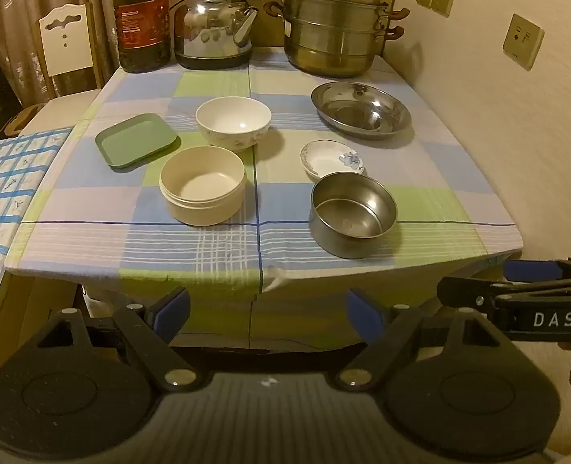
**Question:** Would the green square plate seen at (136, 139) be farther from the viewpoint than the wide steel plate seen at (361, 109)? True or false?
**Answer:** false

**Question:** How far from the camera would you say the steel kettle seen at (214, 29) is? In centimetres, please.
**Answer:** 62.2

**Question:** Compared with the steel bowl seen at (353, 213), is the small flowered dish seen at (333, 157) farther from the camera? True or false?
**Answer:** true

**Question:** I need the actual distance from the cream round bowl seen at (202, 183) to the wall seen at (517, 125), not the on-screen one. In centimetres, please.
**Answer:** 57.8

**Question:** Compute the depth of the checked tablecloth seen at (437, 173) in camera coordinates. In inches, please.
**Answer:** 19.7

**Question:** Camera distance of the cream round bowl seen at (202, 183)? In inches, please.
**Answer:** 17.1

